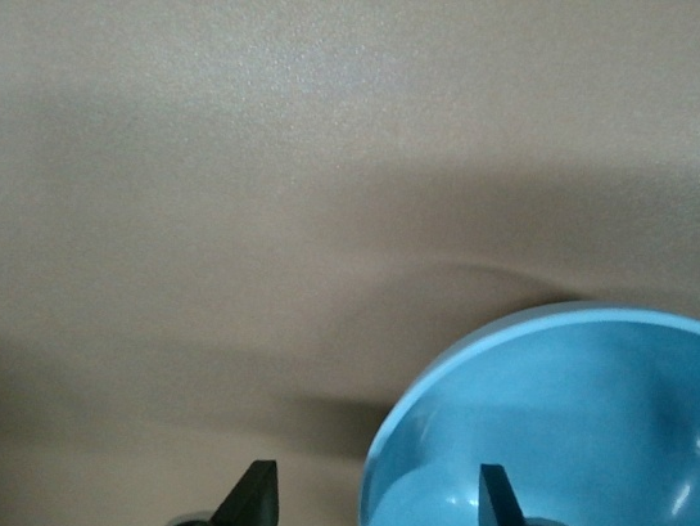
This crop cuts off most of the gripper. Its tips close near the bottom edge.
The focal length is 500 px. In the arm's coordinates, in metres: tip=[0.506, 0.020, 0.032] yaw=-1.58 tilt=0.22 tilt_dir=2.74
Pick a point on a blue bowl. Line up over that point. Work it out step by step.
Blue bowl: at (640, 425)
Where the gripper would land: (377, 502)
Offset right in the picture ≈ 0.095 m
Offset up in the picture ≈ 0.011 m
Picture right, in the arm's axes = (cos(yaw), sin(yaw)) = (cos(-1.58), sin(-1.58)) = (-0.009, -1.000)
Picture up, in the arm's axes = (-sin(yaw), cos(yaw)) = (1.000, -0.009)
Move = offset right × picture right + offset up × picture up = 0.095 × (-0.009, -1.000) + 0.011 × (1.000, -0.009) = (0.010, -0.095) m
Goal = tip + move = (0.506, 0.020) + (0.010, -0.095) = (0.516, -0.075) m
Length of the move = √(0.010² + (-0.095)²) = 0.096 m
Lined up before the move (within 0.02 m)? 0.096 ≥ 0.02, so no
